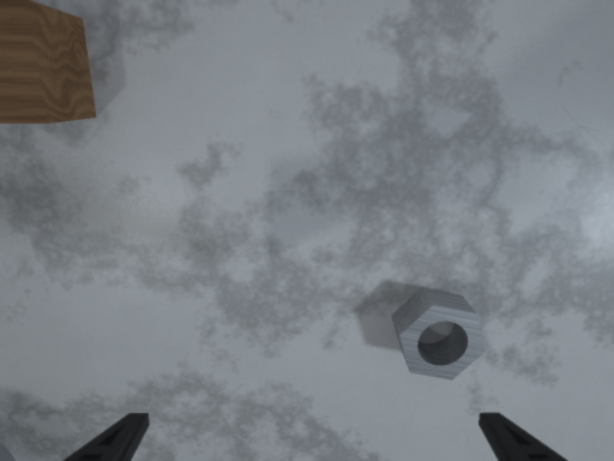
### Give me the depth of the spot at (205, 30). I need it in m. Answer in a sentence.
The camera sees the spot at (205, 30) at a depth of 0.191 m.

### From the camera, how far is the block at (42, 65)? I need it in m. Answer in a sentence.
The block at (42, 65) has a depth from the camera of 0.158 m.

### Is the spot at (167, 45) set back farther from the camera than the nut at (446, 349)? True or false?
false

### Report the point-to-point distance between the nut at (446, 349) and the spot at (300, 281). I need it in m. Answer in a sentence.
Going straight from the nut at (446, 349) to the spot at (300, 281) covers 0.085 m.

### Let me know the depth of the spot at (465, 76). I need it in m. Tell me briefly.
The depth at the spot at (465, 76) is 0.198 m.

